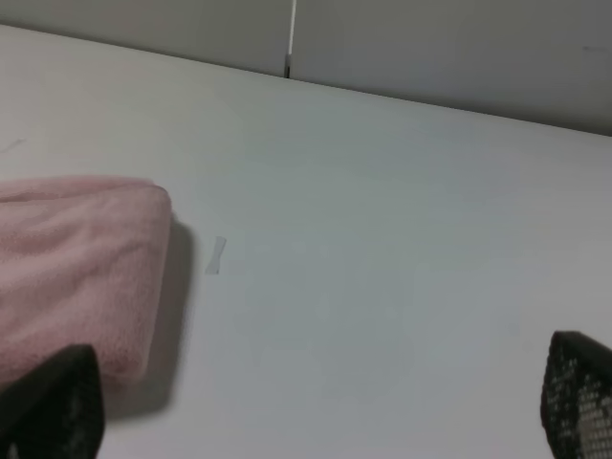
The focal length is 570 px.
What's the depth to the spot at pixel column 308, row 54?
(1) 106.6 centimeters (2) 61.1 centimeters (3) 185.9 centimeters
2
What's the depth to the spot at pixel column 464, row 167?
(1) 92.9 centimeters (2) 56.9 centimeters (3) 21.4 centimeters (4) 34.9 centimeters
2
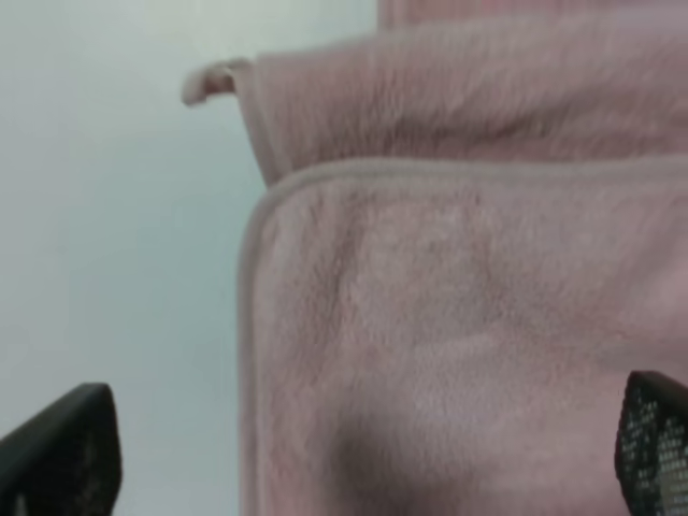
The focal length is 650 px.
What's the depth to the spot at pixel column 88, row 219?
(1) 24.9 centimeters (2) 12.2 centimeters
1
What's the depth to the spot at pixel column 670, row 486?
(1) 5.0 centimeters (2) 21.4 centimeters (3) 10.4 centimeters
3
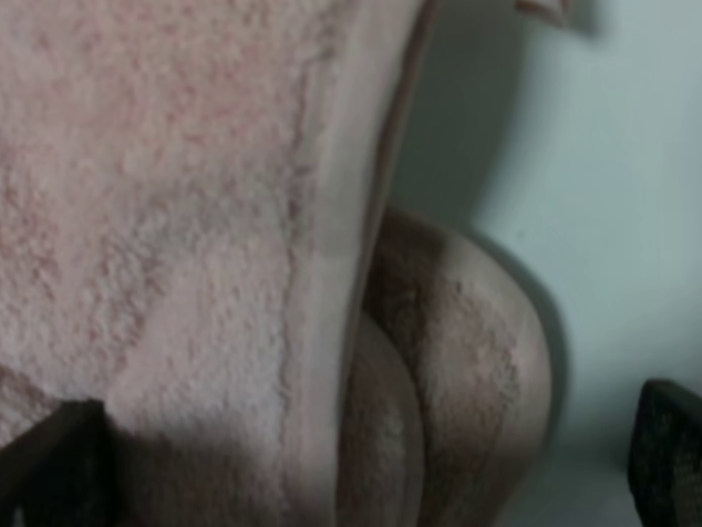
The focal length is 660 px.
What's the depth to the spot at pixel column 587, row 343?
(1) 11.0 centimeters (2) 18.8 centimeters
1
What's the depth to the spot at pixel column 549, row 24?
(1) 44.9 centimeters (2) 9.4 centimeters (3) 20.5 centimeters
2
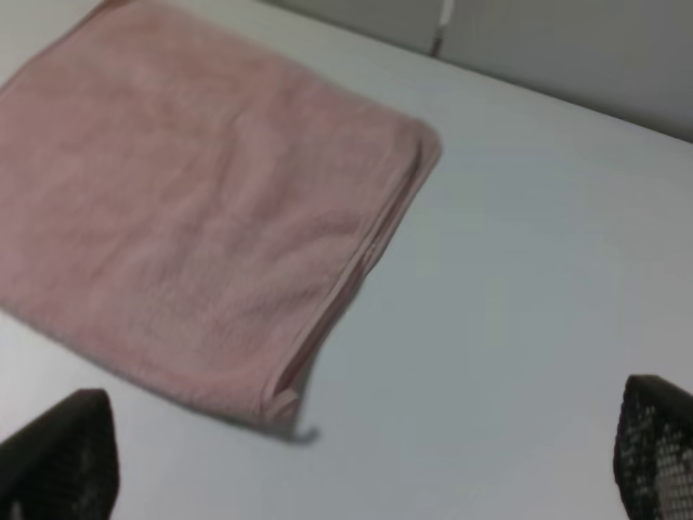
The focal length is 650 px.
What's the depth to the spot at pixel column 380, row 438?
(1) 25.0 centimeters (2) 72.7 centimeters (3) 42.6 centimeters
3
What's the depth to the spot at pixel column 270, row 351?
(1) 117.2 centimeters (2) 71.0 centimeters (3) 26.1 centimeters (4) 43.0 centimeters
4
